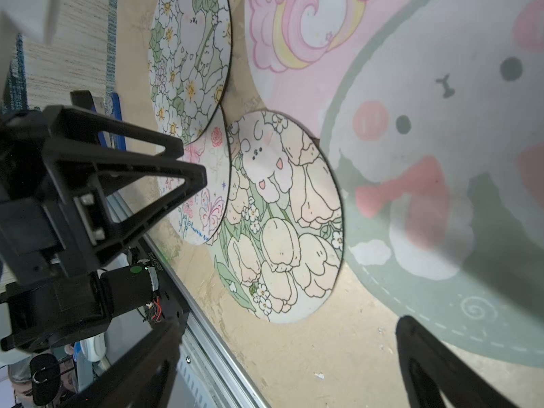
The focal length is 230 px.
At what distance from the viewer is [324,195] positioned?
6.57 inches

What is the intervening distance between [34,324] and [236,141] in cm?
28.8

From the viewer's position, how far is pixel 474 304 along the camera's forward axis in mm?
114

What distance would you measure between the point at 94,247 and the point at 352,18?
0.646 ft

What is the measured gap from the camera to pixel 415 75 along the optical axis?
0.398ft

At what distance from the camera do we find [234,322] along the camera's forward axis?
262 mm

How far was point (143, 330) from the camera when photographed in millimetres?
465

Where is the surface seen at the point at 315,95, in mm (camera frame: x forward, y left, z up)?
(164, -32, 74)

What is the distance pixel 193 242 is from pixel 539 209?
0.302 m

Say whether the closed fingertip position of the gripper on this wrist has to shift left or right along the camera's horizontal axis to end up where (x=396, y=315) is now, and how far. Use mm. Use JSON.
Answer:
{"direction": "right", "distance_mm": 72}

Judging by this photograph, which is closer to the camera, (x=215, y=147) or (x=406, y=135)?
(x=406, y=135)

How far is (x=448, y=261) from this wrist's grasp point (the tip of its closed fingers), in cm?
9.5

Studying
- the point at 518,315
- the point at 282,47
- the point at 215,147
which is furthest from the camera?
the point at 215,147

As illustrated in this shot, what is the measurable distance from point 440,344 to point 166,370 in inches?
3.85

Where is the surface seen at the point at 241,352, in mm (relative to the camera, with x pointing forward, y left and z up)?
(258, 32, -153)

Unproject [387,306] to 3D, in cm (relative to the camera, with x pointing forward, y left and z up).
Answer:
(14.5, -7.5, -6.2)

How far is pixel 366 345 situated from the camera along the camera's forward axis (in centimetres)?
15.8

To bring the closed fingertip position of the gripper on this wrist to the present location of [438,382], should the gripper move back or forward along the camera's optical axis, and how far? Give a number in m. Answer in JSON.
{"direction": "back", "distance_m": 0.029}

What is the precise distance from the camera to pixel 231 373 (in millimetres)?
278

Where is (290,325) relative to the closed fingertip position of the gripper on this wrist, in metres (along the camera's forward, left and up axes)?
(0.109, -0.010, -0.051)

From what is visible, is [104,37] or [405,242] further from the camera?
[104,37]

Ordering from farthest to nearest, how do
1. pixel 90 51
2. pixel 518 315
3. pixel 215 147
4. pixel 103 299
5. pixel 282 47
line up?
pixel 90 51, pixel 103 299, pixel 215 147, pixel 282 47, pixel 518 315

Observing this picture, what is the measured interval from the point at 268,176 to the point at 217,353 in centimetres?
22.8

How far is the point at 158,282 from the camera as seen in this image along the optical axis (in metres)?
0.370

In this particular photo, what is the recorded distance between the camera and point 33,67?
0.427 metres

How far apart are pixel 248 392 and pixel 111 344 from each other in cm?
58.7
